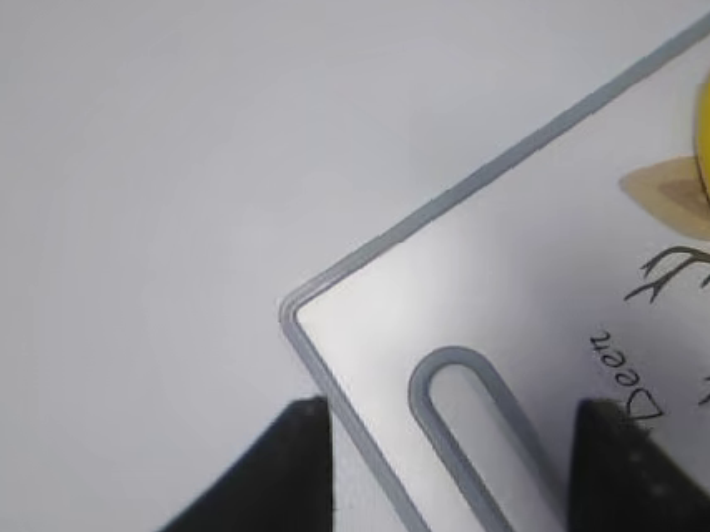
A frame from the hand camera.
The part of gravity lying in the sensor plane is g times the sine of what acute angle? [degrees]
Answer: 9
